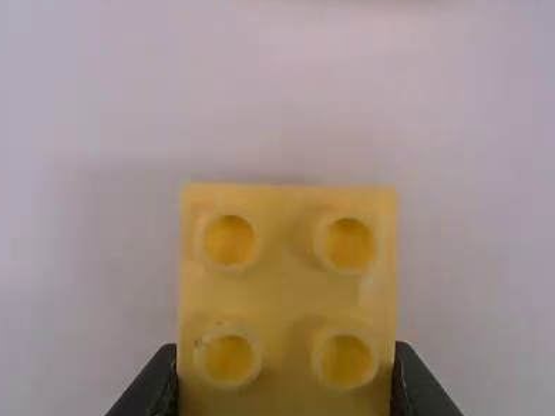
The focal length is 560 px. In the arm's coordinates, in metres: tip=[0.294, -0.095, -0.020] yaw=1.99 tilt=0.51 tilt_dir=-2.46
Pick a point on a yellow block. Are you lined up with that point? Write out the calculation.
Yellow block: pixel (288, 321)
Going straight down, the gripper lands at: (274, 376)
Error right in the image ~ 0.003 m
Error up in the image ~ 0.013 m
Image right, in the arm's axes = (cos(yaw), sin(yaw)) = (cos(1.99), sin(1.99)) = (-0.407, 0.913)
Image up, in the arm's axes = (-sin(yaw), cos(yaw)) = (-0.913, -0.407)
Move = error right * image right + error up * image up = 0.003 * (-0.407, 0.913) + 0.013 * (-0.913, -0.407) = (-0.013, -0.003) m
Goal = tip + move = (0.294, -0.095) + (-0.013, -0.003) = (0.281, -0.098) m
Length of the move = sqrt((-0.013)**2 + (-0.003)**2) = 0.013 m
Lined up (within 0.02 m)? 0.013 < 0.02, so yes
